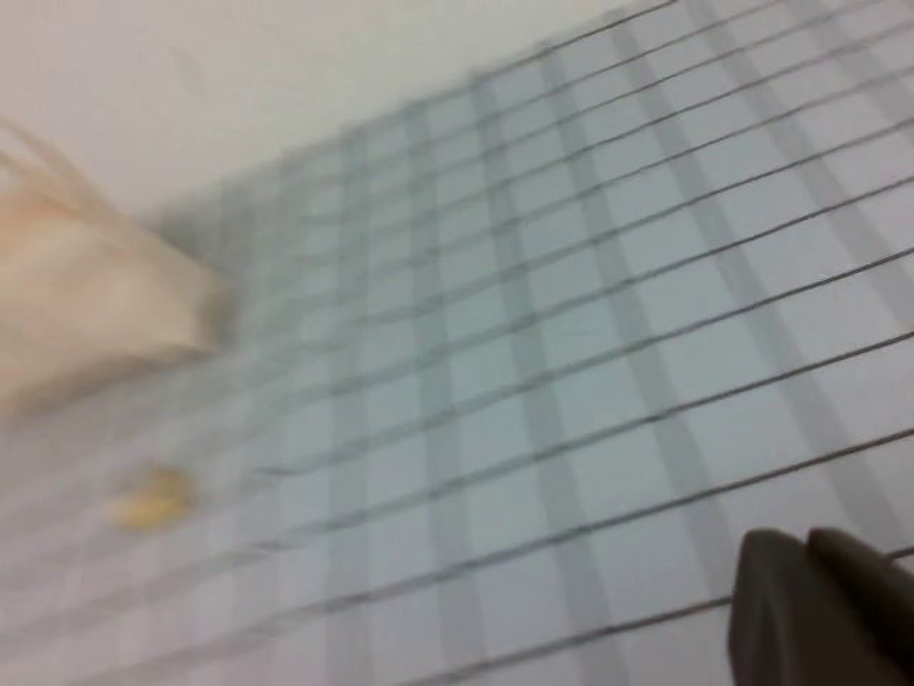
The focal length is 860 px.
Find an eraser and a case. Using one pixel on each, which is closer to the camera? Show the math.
Eraser: at (156, 498), depth ≈ 46.5 cm
Case: at (79, 300), depth ≈ 51.8 cm
Comparison: 46.5 < 51.8
Answer: eraser
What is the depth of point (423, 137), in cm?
59.4
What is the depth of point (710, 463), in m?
0.332
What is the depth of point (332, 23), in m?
0.561
